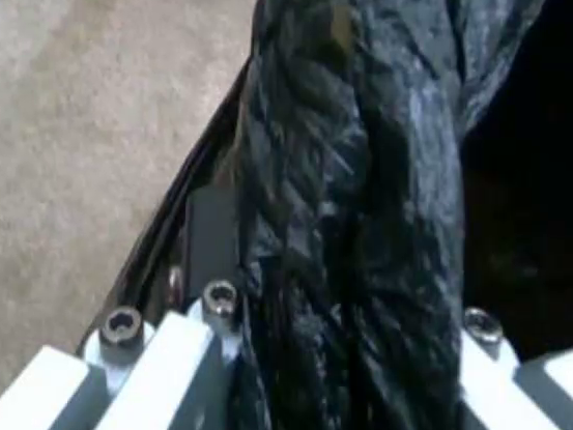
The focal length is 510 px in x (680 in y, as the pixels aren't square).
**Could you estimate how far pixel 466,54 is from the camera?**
I'd say 9.8 centimetres.

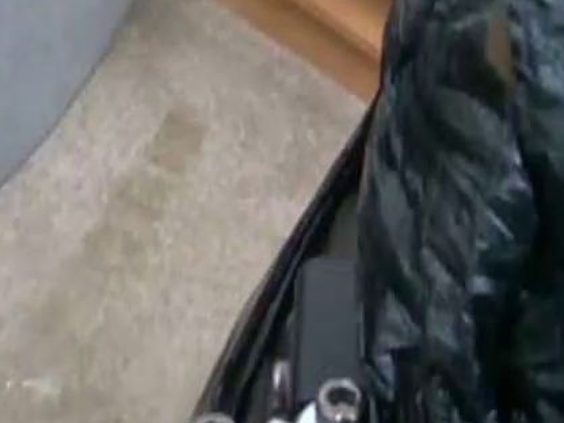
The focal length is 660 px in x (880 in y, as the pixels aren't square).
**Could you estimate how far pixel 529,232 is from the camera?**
I'd say 7.6 centimetres.

